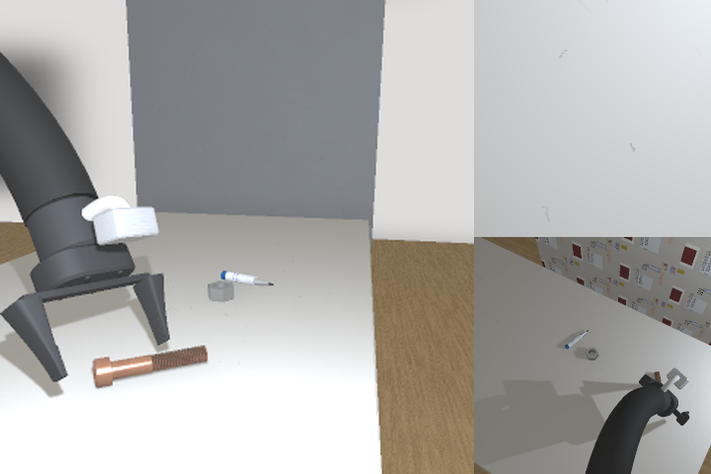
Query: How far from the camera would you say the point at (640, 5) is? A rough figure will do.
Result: 6 inches
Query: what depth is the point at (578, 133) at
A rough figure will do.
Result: 5 inches
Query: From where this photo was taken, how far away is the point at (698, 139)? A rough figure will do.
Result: 6 inches
